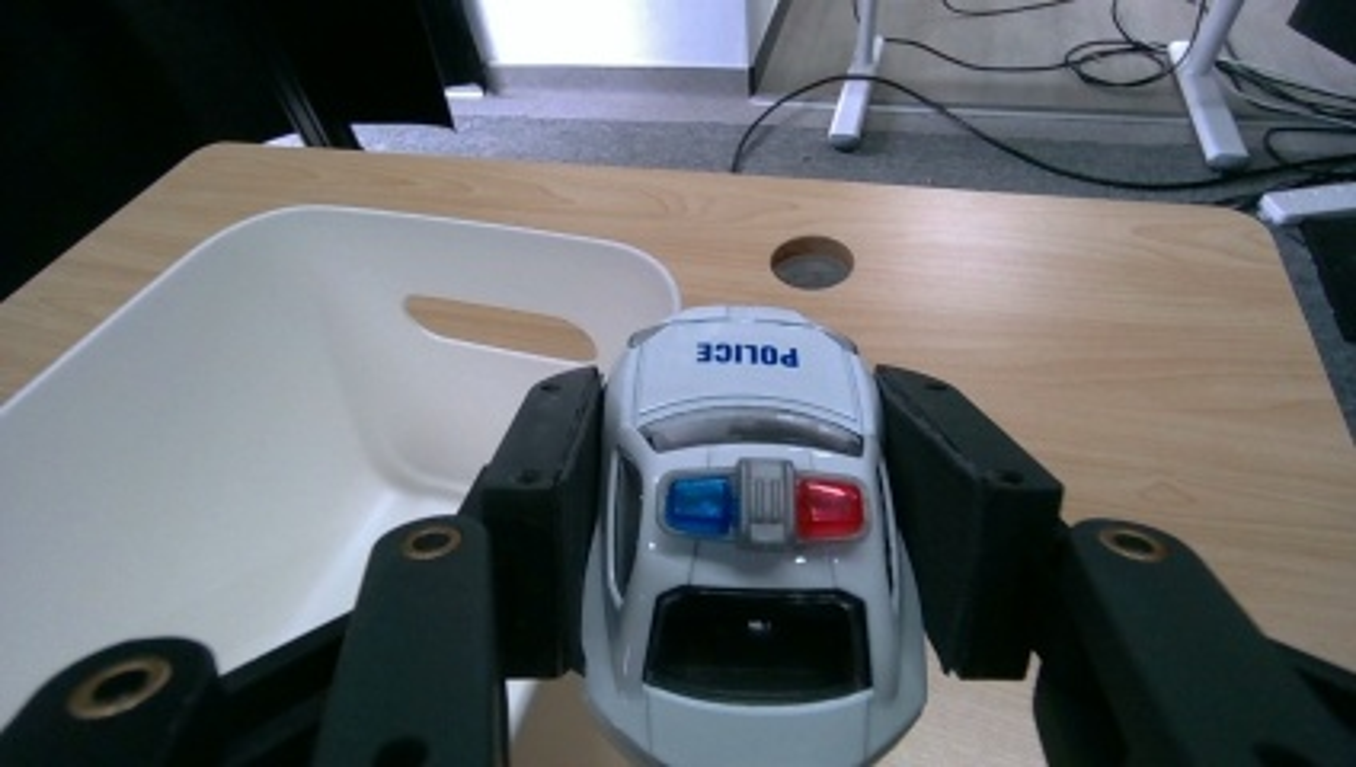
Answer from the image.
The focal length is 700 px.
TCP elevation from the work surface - 7.5 inches
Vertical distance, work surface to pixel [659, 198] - 0.0 inches
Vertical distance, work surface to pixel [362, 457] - 1.0 inches
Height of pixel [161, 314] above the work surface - 5.5 inches
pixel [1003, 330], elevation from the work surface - 0.0 inches
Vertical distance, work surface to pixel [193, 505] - 3.1 inches
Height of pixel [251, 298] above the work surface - 4.9 inches
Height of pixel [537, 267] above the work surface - 5.3 inches
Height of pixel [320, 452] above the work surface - 1.9 inches
